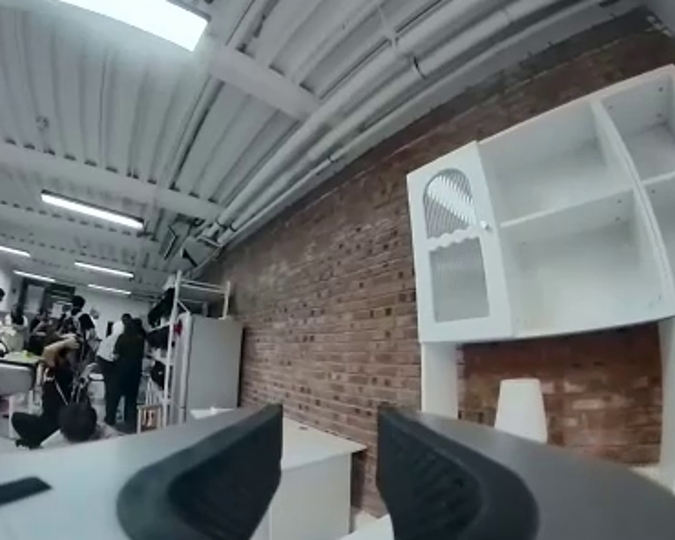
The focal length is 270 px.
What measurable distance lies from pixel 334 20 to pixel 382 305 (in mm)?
1676

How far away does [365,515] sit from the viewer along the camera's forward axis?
1.20 meters

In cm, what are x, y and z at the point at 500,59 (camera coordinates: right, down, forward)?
(88.4, -111.7, 114.4)

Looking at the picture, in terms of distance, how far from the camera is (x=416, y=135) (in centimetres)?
153.9

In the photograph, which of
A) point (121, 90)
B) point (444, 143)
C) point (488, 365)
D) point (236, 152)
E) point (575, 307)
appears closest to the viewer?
point (575, 307)

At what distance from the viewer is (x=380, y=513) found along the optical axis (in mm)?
1149

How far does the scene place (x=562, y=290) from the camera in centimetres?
79.5

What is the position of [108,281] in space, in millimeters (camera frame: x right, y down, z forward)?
(-4353, 241, 4325)

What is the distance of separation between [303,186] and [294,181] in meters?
0.16

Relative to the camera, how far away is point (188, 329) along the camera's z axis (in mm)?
2349

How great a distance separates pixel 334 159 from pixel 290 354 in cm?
148.7

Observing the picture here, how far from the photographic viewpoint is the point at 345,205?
6.283 feet

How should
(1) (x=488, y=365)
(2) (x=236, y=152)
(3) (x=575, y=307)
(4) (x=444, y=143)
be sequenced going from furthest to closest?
(2) (x=236, y=152), (4) (x=444, y=143), (1) (x=488, y=365), (3) (x=575, y=307)

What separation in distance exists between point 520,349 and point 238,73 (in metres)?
2.06

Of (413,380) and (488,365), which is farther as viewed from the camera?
(413,380)

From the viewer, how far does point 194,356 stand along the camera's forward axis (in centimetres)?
231.0

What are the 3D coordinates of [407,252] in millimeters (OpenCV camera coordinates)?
(368, -90, 1424)

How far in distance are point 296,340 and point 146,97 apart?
7.447 feet

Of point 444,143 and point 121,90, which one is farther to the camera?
point 121,90

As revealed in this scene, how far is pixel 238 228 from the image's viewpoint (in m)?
2.96

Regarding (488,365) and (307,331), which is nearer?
(488,365)

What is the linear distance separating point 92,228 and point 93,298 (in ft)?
5.26

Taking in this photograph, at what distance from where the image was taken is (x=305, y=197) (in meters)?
2.39
